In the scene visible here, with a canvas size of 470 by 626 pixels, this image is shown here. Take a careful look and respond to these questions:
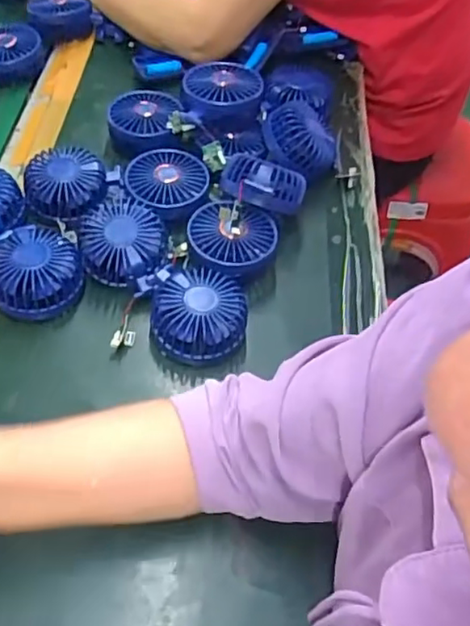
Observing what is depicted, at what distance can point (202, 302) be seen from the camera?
0.53 meters

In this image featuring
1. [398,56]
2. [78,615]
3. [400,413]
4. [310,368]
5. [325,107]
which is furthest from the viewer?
[398,56]

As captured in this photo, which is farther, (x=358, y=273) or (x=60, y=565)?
(x=358, y=273)

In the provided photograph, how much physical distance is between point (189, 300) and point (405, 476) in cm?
28.8

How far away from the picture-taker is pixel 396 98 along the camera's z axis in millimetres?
888

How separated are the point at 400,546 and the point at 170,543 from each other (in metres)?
0.21

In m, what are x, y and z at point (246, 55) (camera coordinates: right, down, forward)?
(0.013, -0.345, 0.815)

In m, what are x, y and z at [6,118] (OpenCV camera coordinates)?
(-0.307, -0.261, 0.792)

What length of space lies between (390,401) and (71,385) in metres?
0.32

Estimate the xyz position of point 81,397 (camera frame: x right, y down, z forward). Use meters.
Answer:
(-0.135, 0.074, 0.521)

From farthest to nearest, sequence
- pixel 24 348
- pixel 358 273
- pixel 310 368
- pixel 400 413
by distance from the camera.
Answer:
pixel 358 273
pixel 24 348
pixel 310 368
pixel 400 413

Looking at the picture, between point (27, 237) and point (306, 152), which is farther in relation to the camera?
point (306, 152)

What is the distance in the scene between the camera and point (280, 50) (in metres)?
0.81

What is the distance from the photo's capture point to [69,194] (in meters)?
0.60

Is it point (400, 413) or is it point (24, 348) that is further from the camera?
point (24, 348)

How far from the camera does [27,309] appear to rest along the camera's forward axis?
0.54 metres

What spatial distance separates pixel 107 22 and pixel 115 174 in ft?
0.98

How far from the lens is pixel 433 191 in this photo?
1044mm

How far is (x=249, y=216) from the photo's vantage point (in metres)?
0.60

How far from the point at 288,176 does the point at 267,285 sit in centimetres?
11.3

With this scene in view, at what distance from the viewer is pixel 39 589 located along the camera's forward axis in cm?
41.8

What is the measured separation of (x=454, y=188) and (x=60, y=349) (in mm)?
770

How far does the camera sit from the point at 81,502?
371mm
